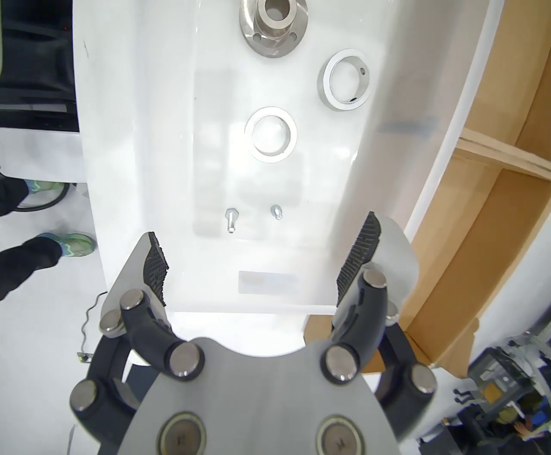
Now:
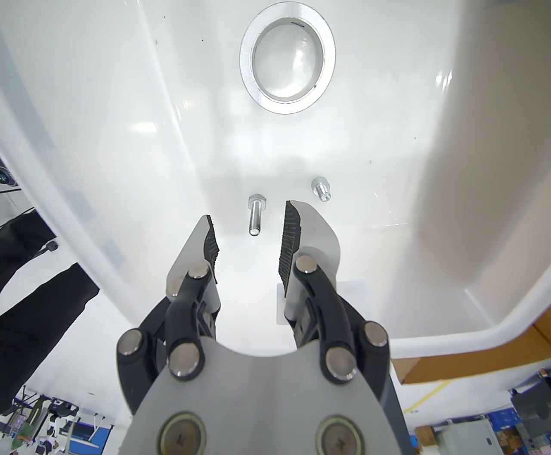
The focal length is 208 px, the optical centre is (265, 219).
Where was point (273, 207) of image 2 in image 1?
[242, 218]
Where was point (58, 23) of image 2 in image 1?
[130, 63]
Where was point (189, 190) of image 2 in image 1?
[183, 195]
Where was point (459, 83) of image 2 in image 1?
[357, 168]
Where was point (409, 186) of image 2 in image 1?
[329, 221]
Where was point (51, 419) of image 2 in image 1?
out of view
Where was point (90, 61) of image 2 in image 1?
[145, 95]
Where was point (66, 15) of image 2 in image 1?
[139, 61]
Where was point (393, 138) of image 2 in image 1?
[322, 190]
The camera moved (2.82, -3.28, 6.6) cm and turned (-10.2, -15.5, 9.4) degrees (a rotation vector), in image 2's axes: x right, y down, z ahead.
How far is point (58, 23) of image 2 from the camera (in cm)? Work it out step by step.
Same point in image 1: (130, 63)
Lens distortion: too large to triangulate
Depth ≈ 10.3 cm
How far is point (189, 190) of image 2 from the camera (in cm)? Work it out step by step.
Same point in image 1: (183, 195)
Lens distortion: small
With the camera's turn undone = (183, 195) rotated by (10.2, 15.5, -9.4) degrees = (236, 168)
Shift in x = 236 − 189 = 47 px
Pixels from centre = 236 − 265 = -29 px
Depth = (focal length × move right − pixels from centre × move ahead) / shift = (208 × 2.82 − (-29) × 6.6) / 47 = (586.56 − (-191.4)) / 47 = 777.96 / 47 = 16.6 cm
